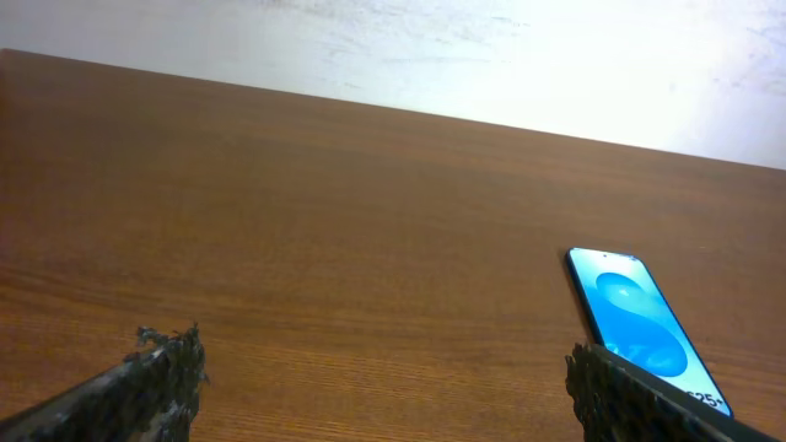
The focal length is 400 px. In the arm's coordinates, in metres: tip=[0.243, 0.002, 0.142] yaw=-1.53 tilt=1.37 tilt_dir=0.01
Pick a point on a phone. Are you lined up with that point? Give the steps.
Phone: at (634, 324)
Where the gripper would land if lowered straight down: below the picture
Error right in the picture: about 0.217 m
Error up in the picture: about 0.147 m
Picture right, in the arm's axes = (cos(yaw), sin(yaw)) = (cos(-1.53), sin(-1.53)) = (0.041, -0.999)
Picture up, in the arm's axes = (-sin(yaw), cos(yaw)) = (0.999, 0.041)
Move = error right * picture right + error up * picture up = 0.217 * (0.041, -0.999) + 0.147 * (0.999, 0.041) = (0.156, -0.211) m
Goal = tip + move = (0.243, 0.002) + (0.156, -0.211) = (0.399, -0.209) m
Length of the move = sqrt(0.156^2 + (-0.211)^2) = 0.262 m
Lined up (within 0.02 m)? 0.262 >= 0.02, so no
